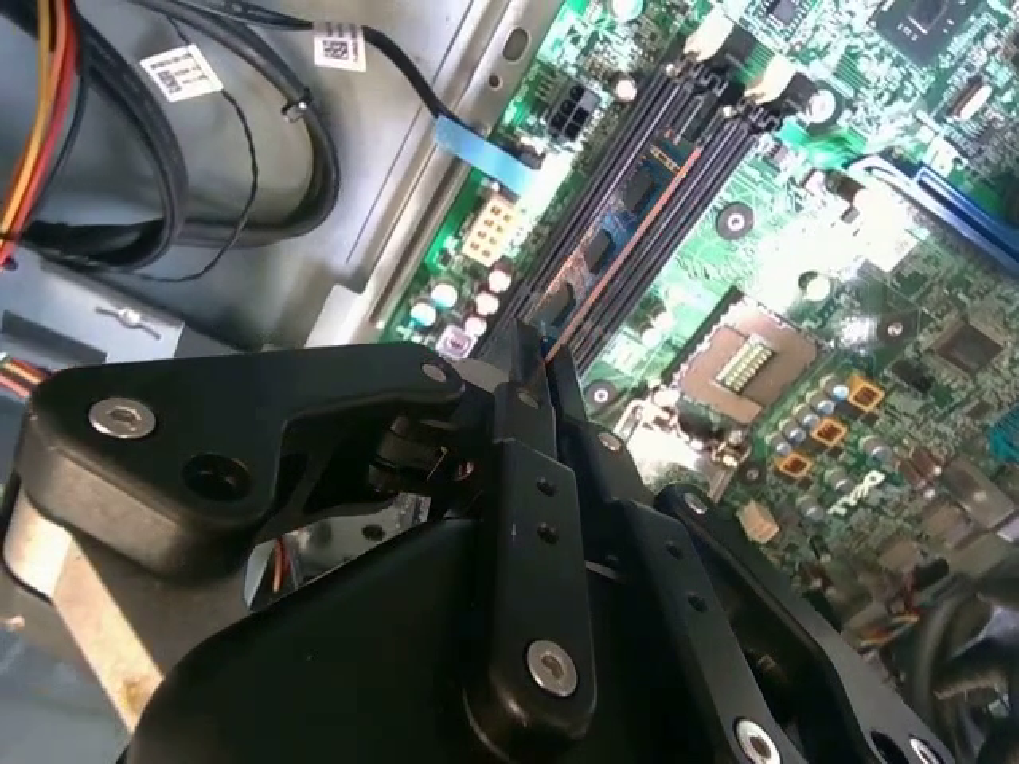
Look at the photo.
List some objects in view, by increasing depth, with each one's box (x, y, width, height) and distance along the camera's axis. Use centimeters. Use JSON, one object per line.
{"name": "orange wire", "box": [0, 0, 78, 264], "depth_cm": 14.3}
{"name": "black cable", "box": [0, 0, 339, 271], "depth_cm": 18.8}
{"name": "black cable", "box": [933, 640, 86, 60], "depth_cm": 20.2}
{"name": "green motherboard", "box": [384, 0, 635, 627], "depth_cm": 20.5}
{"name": "black cable", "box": [904, 586, 70, 143], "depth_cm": 22.2}

